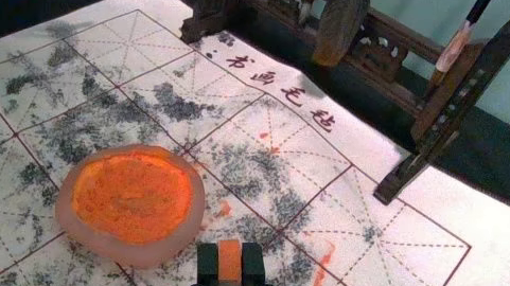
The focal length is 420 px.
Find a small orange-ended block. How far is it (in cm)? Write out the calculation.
Position in the image: (229, 248)
Edge pixels: (230, 240), (230, 281)
Size in the image = 281 - 240 = 41 px
Physical size ≈ 1.5 cm
Depth = focal length * physical size / size in the image = 420 * 1.5 / 41 = 15.4 cm
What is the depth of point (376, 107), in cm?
39.4
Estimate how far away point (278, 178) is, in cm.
32.6
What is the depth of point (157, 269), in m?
0.273
